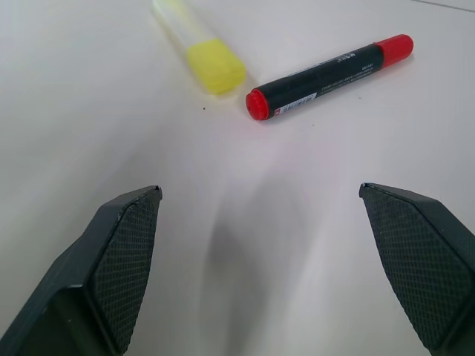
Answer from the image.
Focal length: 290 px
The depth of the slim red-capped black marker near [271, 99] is 0.15m.
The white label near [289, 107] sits 0.16m from the camera.
